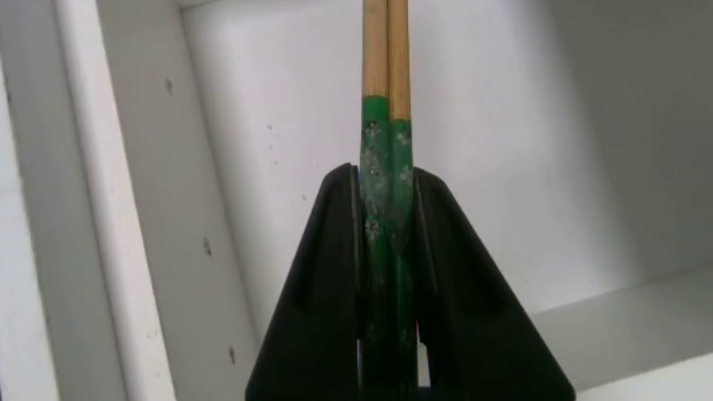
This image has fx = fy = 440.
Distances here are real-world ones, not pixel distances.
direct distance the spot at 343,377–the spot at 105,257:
14.4 centimeters
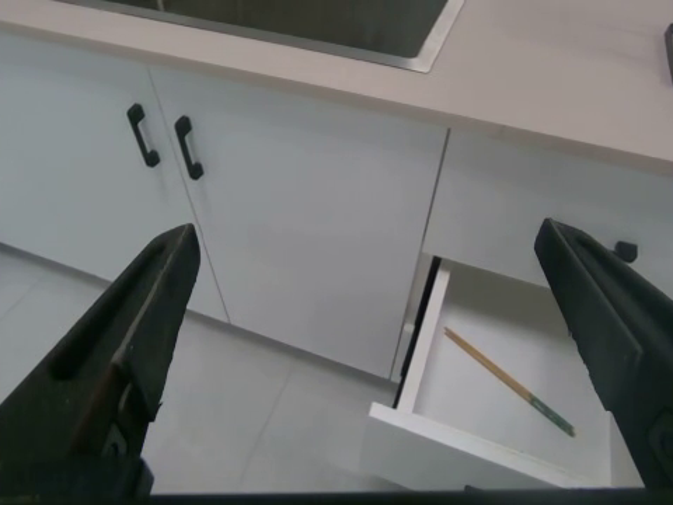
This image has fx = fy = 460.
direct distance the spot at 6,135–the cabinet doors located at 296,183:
55.9 centimeters
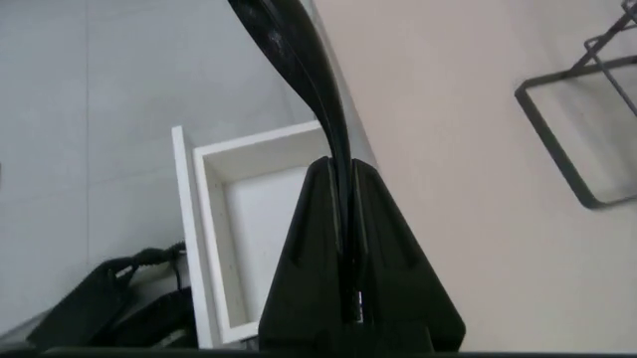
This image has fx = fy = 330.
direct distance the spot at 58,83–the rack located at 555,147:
162.7 centimeters
